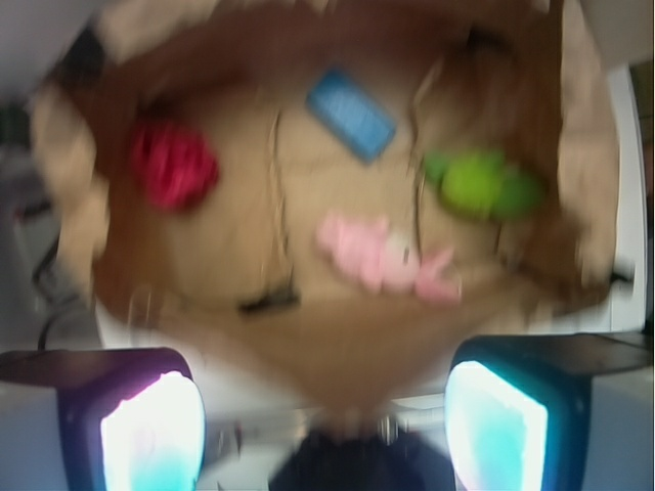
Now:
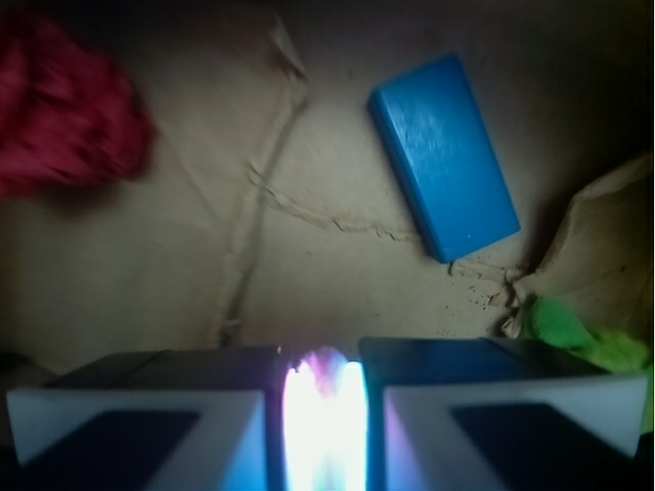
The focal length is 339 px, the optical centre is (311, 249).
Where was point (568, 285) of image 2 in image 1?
[440, 145]
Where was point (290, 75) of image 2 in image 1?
[270, 102]
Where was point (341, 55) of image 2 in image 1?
[286, 88]
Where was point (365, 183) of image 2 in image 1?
[321, 140]
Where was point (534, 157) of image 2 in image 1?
[395, 92]
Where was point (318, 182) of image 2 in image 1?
[299, 148]
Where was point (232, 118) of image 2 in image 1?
[250, 136]
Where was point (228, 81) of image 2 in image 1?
[242, 121]
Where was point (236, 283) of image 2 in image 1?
[281, 211]
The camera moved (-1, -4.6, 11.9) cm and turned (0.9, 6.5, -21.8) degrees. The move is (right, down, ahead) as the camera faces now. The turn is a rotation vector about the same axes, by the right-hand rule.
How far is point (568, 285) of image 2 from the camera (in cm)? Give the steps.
Match in image 1: (440, 145)
Lens distortion: too large to triangulate
Depth by eye ≈ 11.2 cm
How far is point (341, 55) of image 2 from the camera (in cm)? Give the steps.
Match in image 1: (286, 88)
Lens distortion: small
Without the rotation = (286, 88) rotated by (-0.9, -6.5, 21.8) degrees = (309, 89)
Disparity in y = 89 − 55 = 34 px
Pixels from centre = 89 − 249 = -160 px
Depth = (focal length × move down − pixels from centre × move ahead) ÷ disparity = (339 × (-4.6) − (-160) × 11.9) ÷ 34 = (-1559.4 − (-1904)) ÷ 34 = 344.6 ÷ 34 = 10.1 cm
